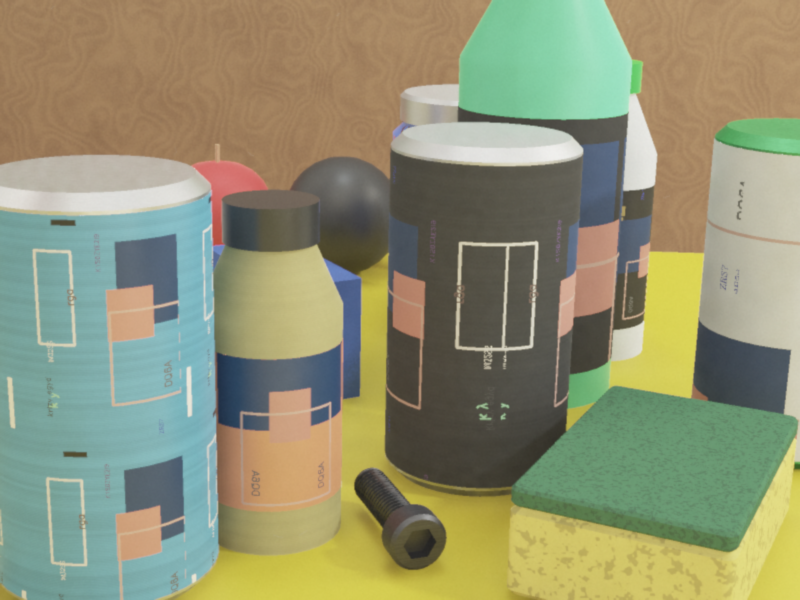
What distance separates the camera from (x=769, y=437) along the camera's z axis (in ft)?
1.35

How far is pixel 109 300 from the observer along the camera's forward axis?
13.12 inches

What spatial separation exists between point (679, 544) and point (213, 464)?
13.5 cm

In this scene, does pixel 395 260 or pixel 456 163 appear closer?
pixel 456 163

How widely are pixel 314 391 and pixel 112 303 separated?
0.08 meters

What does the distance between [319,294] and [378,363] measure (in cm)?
19.6

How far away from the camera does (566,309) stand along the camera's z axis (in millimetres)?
439

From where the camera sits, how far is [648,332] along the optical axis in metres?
0.63

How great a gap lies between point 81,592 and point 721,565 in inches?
6.92

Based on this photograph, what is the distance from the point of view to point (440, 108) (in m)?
0.58

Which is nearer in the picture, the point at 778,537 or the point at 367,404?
the point at 778,537

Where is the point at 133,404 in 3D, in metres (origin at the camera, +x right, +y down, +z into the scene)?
(-0.072, 0.028, 0.343)

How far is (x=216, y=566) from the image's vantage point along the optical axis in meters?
0.39

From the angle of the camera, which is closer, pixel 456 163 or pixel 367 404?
pixel 456 163

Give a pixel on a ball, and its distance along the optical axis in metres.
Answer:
(349, 210), 0.691 metres

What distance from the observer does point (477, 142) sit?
0.42 meters

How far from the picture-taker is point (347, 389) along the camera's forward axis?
0.53 metres

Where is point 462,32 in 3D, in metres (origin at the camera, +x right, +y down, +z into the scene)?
(0.050, -0.212, 1.015)

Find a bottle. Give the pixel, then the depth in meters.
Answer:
(276, 377), 0.383 meters
